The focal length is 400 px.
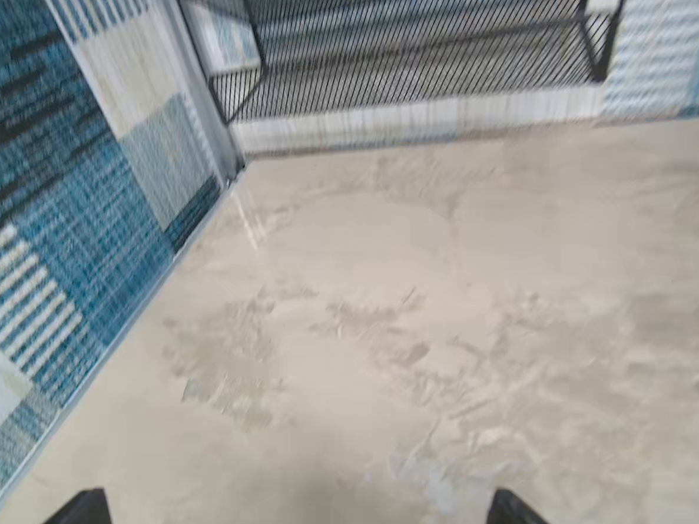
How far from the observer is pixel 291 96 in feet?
1.567

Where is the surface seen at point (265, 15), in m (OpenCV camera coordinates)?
(-0.095, -0.255, 0.443)

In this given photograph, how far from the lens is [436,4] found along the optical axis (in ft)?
1.362

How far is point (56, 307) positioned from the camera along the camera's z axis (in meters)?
0.322

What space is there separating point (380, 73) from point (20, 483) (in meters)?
0.465

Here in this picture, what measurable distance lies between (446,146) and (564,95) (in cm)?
12.6

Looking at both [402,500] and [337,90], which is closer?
[402,500]

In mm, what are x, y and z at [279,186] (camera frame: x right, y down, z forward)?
(-84, -81, 457)

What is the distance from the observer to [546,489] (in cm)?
19.4

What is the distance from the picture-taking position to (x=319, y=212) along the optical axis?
0.403 meters

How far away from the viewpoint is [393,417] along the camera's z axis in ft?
0.754

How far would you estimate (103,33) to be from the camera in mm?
371

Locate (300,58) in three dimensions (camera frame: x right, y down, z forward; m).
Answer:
(-0.059, -0.215, 0.458)

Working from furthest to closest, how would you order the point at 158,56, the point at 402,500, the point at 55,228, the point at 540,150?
the point at 158,56
the point at 540,150
the point at 55,228
the point at 402,500

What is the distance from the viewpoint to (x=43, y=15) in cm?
31.2

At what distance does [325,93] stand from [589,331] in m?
0.352

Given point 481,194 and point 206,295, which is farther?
point 481,194

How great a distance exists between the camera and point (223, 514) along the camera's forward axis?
0.199 metres

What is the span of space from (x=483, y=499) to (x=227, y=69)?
480mm

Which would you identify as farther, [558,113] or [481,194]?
[558,113]

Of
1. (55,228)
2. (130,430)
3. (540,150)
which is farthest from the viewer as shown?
(540,150)

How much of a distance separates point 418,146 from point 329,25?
15.5cm

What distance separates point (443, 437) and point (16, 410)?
33.3 cm
